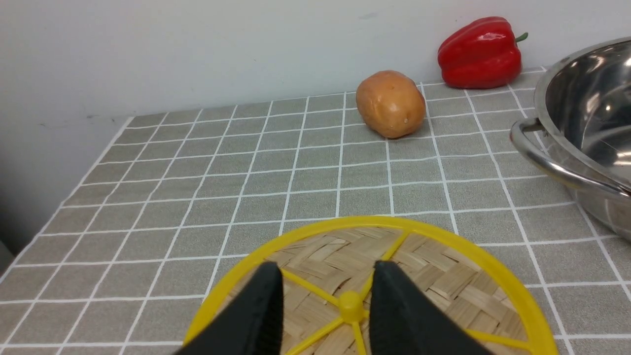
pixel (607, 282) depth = 10.6 inches
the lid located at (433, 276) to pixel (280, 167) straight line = 7.5 inches
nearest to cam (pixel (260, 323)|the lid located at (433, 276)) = pixel (260, 323)
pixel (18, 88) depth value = 20.6 inches
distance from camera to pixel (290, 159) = 16.5 inches
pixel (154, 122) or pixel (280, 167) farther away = pixel (154, 122)
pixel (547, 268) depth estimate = 11.1 inches
